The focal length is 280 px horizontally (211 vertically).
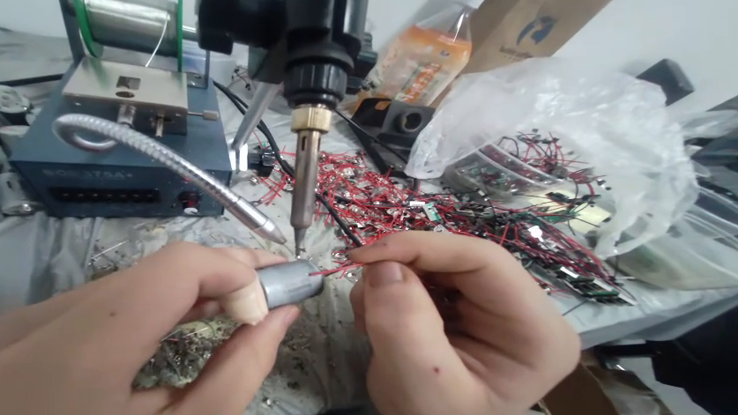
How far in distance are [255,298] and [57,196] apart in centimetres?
15.8

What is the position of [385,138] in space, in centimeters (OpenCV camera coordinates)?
(1.7, -11.7, 39.6)

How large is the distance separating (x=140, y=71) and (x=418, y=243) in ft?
0.781

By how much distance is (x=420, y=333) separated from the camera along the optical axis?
9.3 cm

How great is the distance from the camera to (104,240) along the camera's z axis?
0.468ft

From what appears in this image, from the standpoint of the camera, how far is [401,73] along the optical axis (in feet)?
1.420

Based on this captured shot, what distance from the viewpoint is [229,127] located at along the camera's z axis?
308 millimetres

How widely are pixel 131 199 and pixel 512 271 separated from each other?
20.4 centimetres

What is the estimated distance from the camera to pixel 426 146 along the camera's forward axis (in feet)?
1.115

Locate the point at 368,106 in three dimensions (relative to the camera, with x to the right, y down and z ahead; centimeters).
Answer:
(-0.7, -19.2, 44.1)

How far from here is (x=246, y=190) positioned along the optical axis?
0.239 m

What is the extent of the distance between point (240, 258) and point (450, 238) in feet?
0.264

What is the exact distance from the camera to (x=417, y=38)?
0.402 meters

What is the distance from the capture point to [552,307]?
0.113 m

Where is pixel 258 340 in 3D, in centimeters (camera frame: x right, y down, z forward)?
(-3.8, 6.2, 8.7)

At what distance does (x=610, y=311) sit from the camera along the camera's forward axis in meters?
0.343
